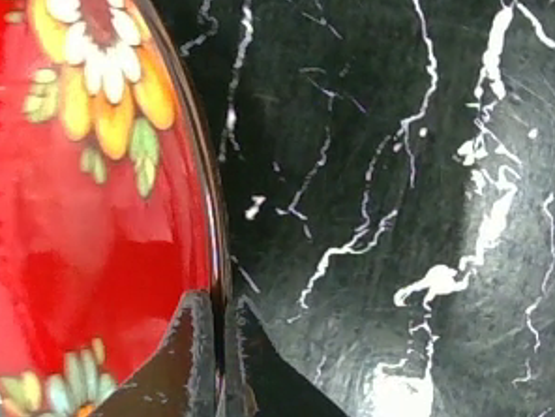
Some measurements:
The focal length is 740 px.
### Find the distance between the round red floral plate at (x=74, y=173) and the camera. (in centimeters) Round it. Answer in a sentence.
The camera sees the round red floral plate at (x=74, y=173) at a depth of 19cm.

### Locate the black marbled desk and estimate the distance from the camera (centimeters).
(x=467, y=248), 23cm

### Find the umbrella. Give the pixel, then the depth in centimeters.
No umbrella in view, so I can't say.

